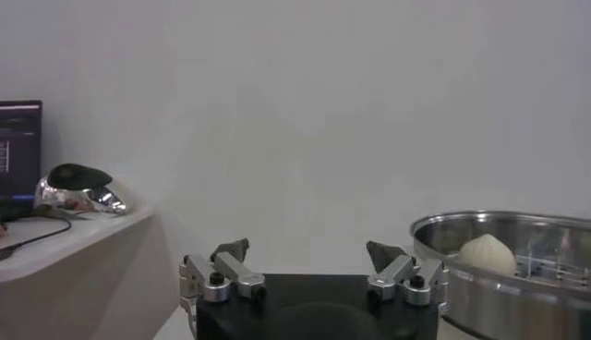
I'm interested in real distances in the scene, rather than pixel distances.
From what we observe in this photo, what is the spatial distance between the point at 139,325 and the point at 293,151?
0.586m

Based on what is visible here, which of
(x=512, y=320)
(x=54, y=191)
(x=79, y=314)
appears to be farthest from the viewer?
(x=79, y=314)

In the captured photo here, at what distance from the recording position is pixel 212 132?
2.228 feet

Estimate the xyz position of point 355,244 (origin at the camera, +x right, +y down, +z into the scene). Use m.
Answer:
(0.135, 0.167, 0.694)

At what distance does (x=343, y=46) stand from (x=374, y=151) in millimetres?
232

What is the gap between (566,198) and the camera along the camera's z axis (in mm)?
646

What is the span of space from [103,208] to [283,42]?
1.669 ft

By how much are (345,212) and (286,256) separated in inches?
6.80

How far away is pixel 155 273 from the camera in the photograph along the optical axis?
73.5cm

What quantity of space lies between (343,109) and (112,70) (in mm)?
522

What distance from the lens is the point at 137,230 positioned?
722 millimetres

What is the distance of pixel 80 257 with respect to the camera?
0.738 metres

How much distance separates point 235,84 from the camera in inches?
26.05

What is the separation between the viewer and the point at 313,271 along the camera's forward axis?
0.711m

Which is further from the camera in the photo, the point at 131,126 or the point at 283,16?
the point at 131,126

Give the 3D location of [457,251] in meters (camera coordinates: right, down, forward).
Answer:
(0.259, 0.129, 0.487)

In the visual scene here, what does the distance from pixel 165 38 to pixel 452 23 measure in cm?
60.8

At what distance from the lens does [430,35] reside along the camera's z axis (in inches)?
24.58

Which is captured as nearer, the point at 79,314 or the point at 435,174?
the point at 435,174

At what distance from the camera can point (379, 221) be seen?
68.4 centimetres

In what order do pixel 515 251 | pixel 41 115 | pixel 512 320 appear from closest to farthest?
1. pixel 512 320
2. pixel 515 251
3. pixel 41 115

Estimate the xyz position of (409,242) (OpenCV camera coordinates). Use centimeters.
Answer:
(25.5, 16.1, 68.7)

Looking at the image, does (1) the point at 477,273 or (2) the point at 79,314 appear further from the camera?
(2) the point at 79,314
